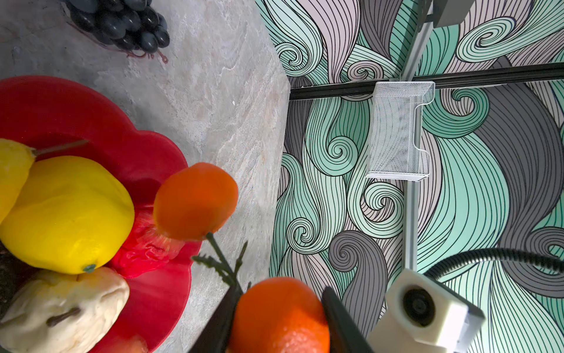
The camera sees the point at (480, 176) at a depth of 563 mm.
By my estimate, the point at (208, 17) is 325 mm from the camera.
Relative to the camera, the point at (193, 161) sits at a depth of 312 mm.
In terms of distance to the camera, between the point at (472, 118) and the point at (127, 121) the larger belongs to the point at (472, 118).
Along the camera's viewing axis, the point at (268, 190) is 598 mm out.
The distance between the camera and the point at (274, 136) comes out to 613 mm.
